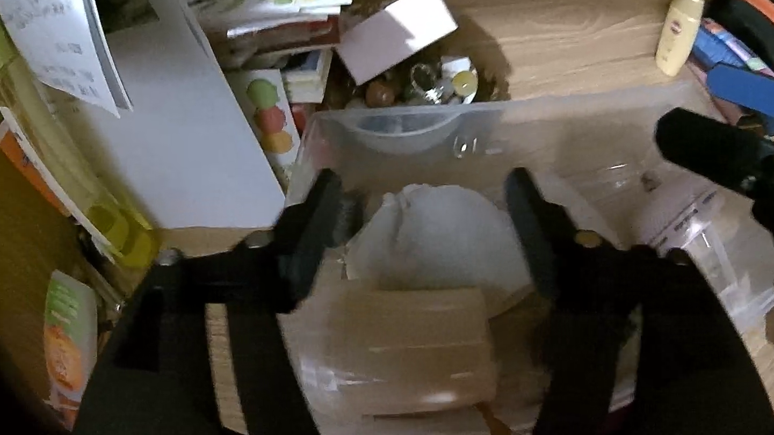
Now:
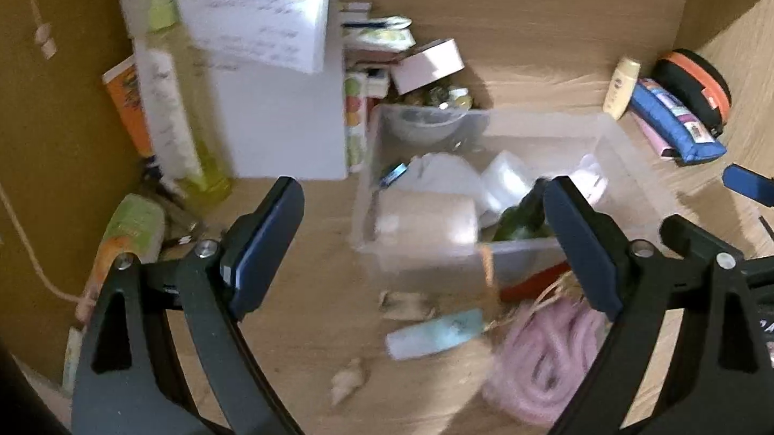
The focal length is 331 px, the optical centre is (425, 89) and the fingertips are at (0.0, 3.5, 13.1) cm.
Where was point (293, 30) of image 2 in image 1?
[76, 39]
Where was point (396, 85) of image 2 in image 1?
[349, 70]
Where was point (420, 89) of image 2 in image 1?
[392, 70]
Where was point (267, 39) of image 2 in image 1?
[66, 63]
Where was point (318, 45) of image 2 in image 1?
[103, 61]
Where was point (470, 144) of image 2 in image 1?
[482, 143]
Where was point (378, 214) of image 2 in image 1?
[301, 358]
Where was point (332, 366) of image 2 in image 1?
out of view
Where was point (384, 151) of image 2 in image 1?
[347, 174]
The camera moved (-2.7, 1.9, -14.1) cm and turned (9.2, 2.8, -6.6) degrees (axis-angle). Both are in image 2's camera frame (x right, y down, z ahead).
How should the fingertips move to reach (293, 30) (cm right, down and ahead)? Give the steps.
In image 1: (76, 39)
Lens distortion: too large to triangulate
Depth: about 19.6 cm
Right of the camera: about -8.4 cm
Down from the camera: about -3.8 cm
From the fingertips = (right, down, depth) - fingertips = (-8.4, -3.8, 19.6) - (0.0, 3.5, 13.1) = (-8.4, -7.3, 6.5) cm
Between the fingers? no
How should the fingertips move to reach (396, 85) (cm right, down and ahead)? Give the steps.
In image 1: (349, 70)
Lens distortion: small
With the camera's turn undone = (349, 70) rotated by (-9.2, -2.8, 6.6) degrees = (331, 114)
Disparity in x = 331 - 396 = -65 px
Pixels from centre = 331 - 425 = -94 px
Depth = (focal length * move right - pixels from centre * move ahead) / disparity = (331 * (-2.7) - (-94) * (-14.1)) / (-65) = (-893.7 - 1325.4) / (-65) = -2219.1 / (-65) = 34.1 cm
Right of the camera = (x - centre x) * depth / focal length = (396 - 425) * 34.1 / 331 = -3.0 cm
Down from the camera = (y - centre y) * depth / focal length = (85 - 89) * 34.1 / 331 = -0.4 cm
From the fingertips = (right, down, depth) - fingertips = (-3.0, -0.4, 34.1) - (0.0, 3.5, 13.1) = (-3.0, -3.9, 21.0) cm
Between the fingers? no
